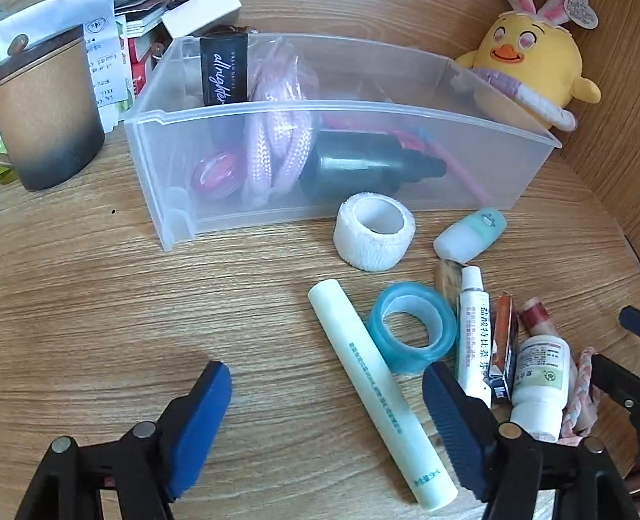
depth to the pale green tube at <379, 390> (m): 0.110
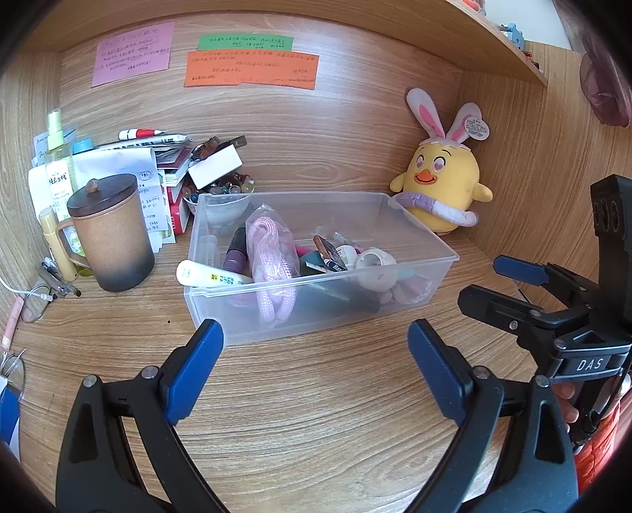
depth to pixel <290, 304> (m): 0.181
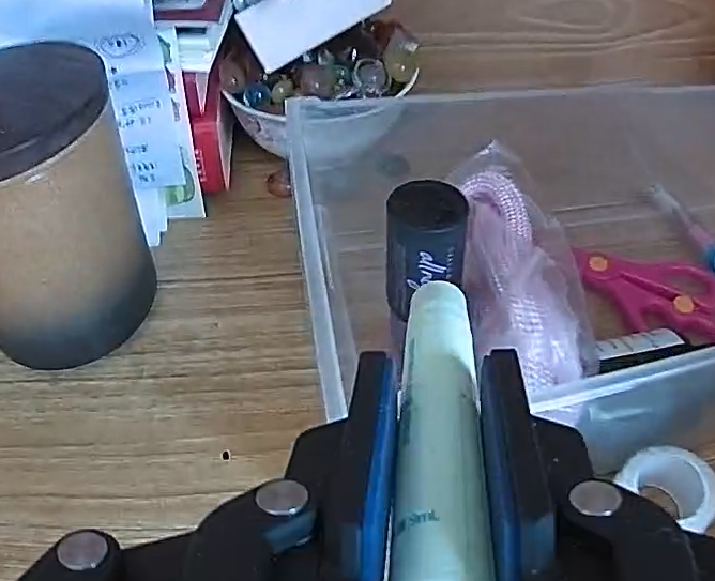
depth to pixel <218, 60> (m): 0.321
